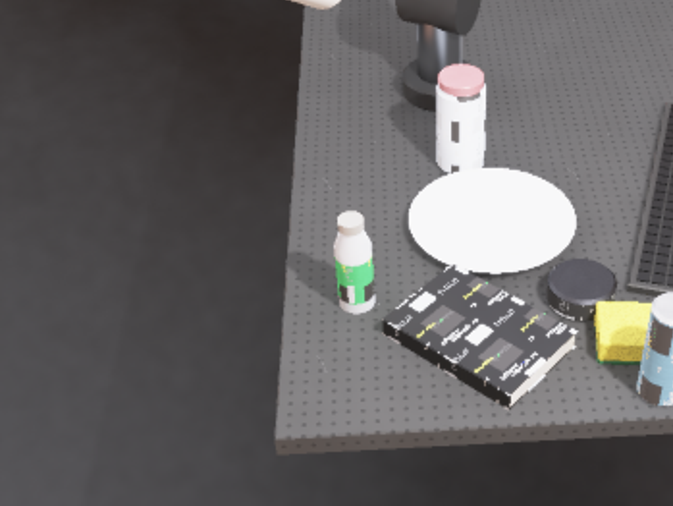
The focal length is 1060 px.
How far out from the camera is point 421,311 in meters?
1.263

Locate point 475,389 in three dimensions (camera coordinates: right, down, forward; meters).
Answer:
(0.158, 0.155, 1.194)

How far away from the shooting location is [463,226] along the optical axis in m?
1.413

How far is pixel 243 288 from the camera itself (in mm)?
2552

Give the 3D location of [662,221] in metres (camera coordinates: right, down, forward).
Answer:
(0.434, -0.044, 1.379)

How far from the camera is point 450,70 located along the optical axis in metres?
1.446

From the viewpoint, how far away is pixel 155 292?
2564mm

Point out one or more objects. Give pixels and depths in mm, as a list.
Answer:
- bottle (353,263): 1254 mm
- plate (492,221): 1418 mm
- can (579,288): 1260 mm

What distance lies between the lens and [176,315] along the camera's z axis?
249.8 cm

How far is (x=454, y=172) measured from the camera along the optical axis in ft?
4.919

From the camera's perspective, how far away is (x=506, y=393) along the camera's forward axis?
1.155 metres

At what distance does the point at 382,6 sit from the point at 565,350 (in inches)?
34.88
